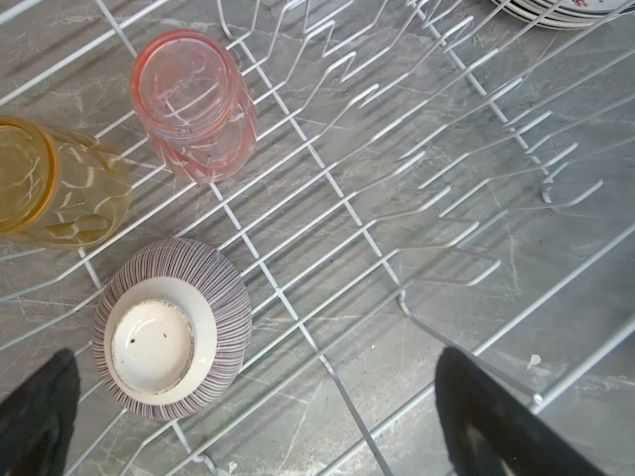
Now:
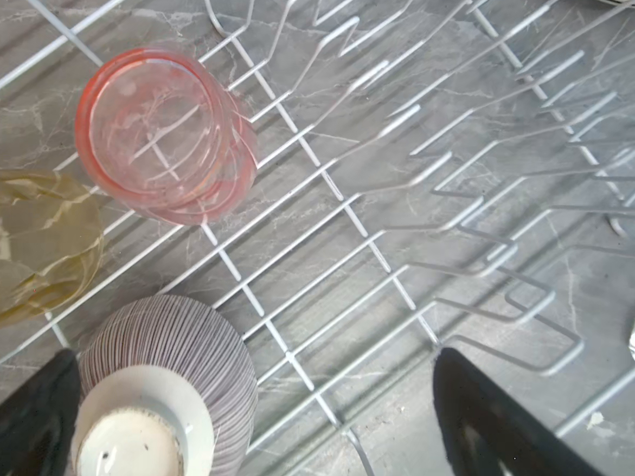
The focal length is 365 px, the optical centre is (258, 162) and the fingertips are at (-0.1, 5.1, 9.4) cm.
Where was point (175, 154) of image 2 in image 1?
[199, 105]
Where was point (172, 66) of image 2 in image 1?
[201, 45]
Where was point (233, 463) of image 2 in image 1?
[232, 363]
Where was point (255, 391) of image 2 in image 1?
[250, 319]
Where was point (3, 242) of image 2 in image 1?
[70, 168]
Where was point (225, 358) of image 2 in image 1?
[227, 281]
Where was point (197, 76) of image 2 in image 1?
[219, 53]
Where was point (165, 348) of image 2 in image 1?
[180, 267]
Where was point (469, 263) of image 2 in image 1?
[428, 227]
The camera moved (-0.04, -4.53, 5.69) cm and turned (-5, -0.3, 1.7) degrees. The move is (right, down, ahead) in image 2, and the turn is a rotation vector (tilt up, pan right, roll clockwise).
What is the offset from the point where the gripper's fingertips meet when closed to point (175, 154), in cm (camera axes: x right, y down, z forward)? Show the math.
In image 1: (199, 105)
Lens distortion: small
With the camera's turn undone = (199, 105) rotated by (5, 0.3, -1.7) degrees = (198, 74)
Shift in y = 74 - 154 = -80 px
Pixels from centre = 74 - 162 = -88 px
Depth = (focal length * move down - pixels from centre * move ahead) / shift = (365 * (-4.53) - (-88) * 5.69) / (-80) = (-1653.45 - (-500.72)) / (-80) = -1152.73 / (-80) = 14.4 cm
Right of the camera = (x - centre x) * depth / focal length = (175 - 258) * 14.4 / 365 = -3.3 cm
Down from the camera = (y - centre y) * depth / focal length = (154 - 162) * 14.4 / 365 = -0.3 cm
From the fingertips = (right, down, depth) - fingertips = (-3.3, -0.3, 14.4) - (-0.1, 5.1, 9.4) = (-3.2, -5.4, 5.0) cm
Would closing now pinch that exact spot? no
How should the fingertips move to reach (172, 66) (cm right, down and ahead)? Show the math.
In image 1: (201, 45)
Lens distortion: small, but non-square pixels can throw off triangulation
Depth by eye ~ 15.1 cm
Right of the camera ~ -3.6 cm
Down from the camera ~ -3.7 cm
From the fingertips = (right, down, depth) - fingertips = (-3.6, -3.7, 15.1) - (-0.1, 5.1, 9.4) = (-3.5, -8.8, 5.7) cm
Would closing now pinch that exact spot? no
